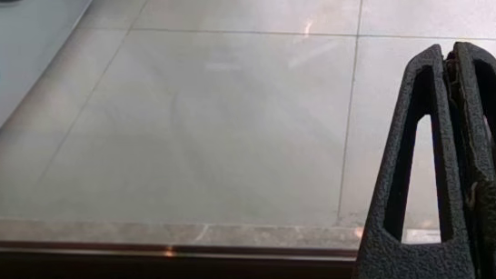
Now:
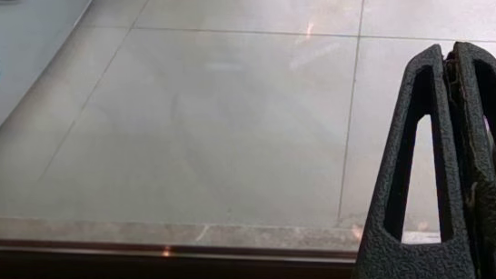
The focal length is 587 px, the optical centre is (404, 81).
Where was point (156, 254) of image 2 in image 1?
[157, 253]
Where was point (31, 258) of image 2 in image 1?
[32, 260]
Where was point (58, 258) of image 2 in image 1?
[59, 260]
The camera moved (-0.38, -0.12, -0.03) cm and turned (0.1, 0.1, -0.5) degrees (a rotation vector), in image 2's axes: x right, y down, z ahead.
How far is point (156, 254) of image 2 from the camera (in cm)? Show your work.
Match in image 1: (157, 253)
Lens distortion: small
With the camera's turn undone = (157, 253) rotated by (-0.1, -0.1, 0.5) degrees = (154, 252)
Disparity in x = 154 − 156 = -2 px, too small to triangulate
Depth ≈ 108.2 cm
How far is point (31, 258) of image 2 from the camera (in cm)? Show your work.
Match in image 1: (32, 260)
Lens distortion: small
With the camera's turn undone = (32, 260) rotated by (-0.1, -0.1, 0.5) degrees = (29, 258)
Disparity in x = 29 − 31 = -2 px, too small to triangulate
Depth ≈ 107.0 cm
